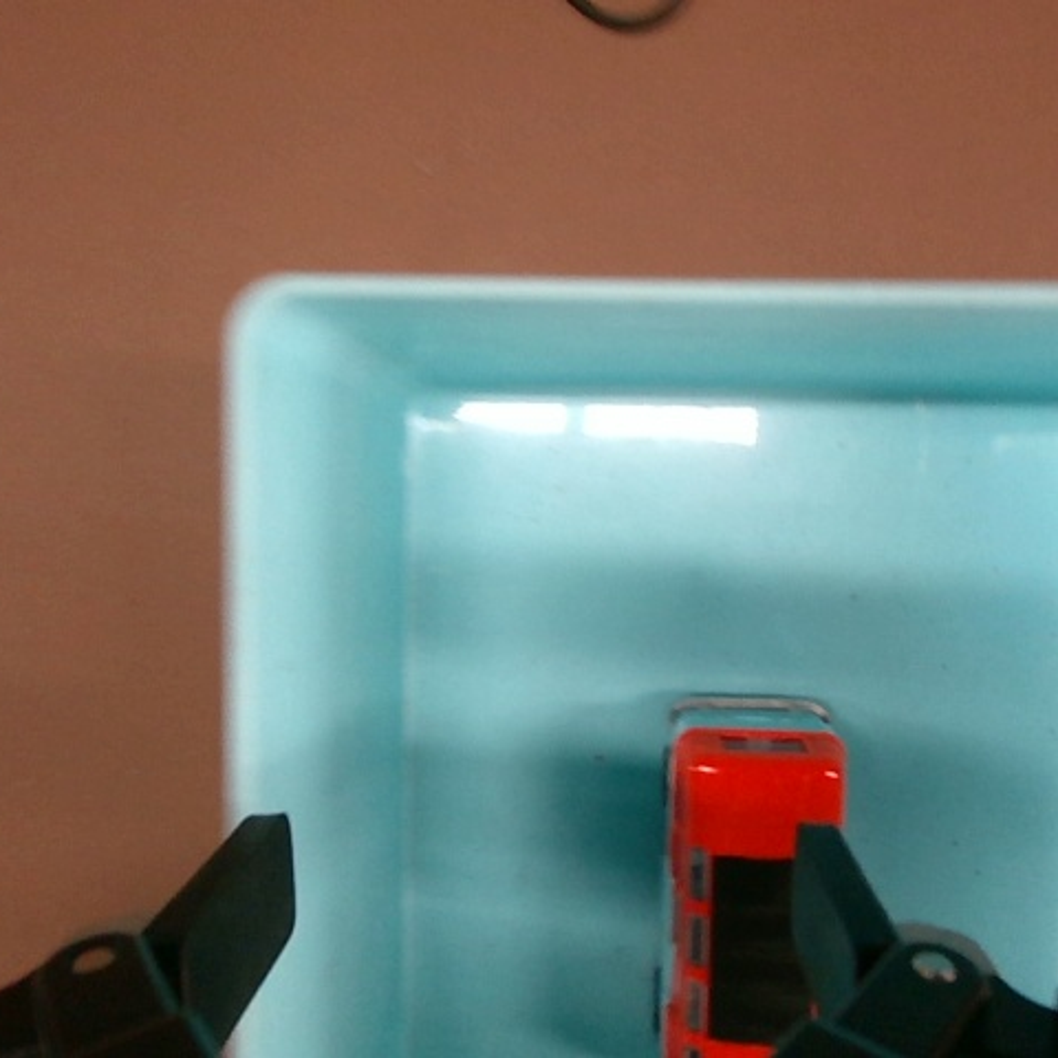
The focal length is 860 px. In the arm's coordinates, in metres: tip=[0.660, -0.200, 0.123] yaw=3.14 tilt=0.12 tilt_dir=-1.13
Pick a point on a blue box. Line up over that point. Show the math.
Blue box: pixel (990, 519)
Where the gripper would land: (589, 708)
Error right in the picture ≈ 0.131 m
Error up in the picture ≈ 0.061 m
Picture right, in the arm's axes = (cos(yaw), sin(yaw)) = (cos(3.14), sin(3.14)) = (-1.000, 0.002)
Picture up, in the arm's axes = (-sin(yaw), cos(yaw)) = (-0.002, -1.000)
Move = error right · picture right + error up · picture up = 0.131 · (-1.000, 0.002) + 0.061 · (-0.002, -1.000) = (-0.131, -0.061) m
Target = tip + move = (0.660, -0.200) + (-0.131, -0.061) = (0.529, -0.261) m
Length of the move = √((-0.131)² + (-0.061)²) = 0.145 m
Lined up to begin with (within 0.02 m)? 0.145 ≥ 0.02, so no
